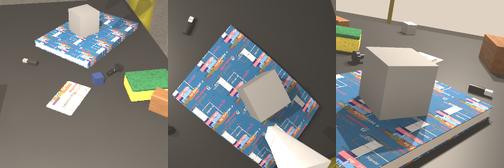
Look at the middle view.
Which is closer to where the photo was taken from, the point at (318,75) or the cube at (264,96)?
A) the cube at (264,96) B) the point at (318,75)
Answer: A
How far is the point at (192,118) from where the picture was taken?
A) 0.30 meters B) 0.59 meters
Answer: A
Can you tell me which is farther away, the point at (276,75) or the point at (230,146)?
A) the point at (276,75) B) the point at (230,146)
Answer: B
